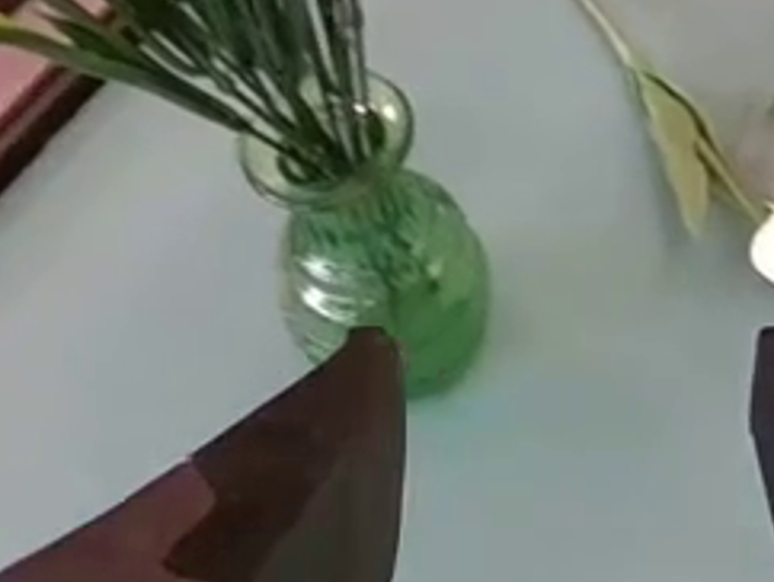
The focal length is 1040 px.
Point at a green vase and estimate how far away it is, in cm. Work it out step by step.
Position in the image: (388, 267)
Endpoints: (282, 293), (458, 210)
Size in pixels = sqrt((458 - 282)**2 + (293 - 210)**2) = 195 px
Real size ~ 6.4 cm
Distance from the camera = focal length * real size / size in pixels = 1040 * 6.4 / 195 = 34.1 cm
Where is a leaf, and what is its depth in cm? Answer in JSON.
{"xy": [670, 116], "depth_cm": 43.2}
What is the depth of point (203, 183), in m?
0.46
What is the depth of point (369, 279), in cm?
32.5
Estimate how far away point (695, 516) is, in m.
0.35
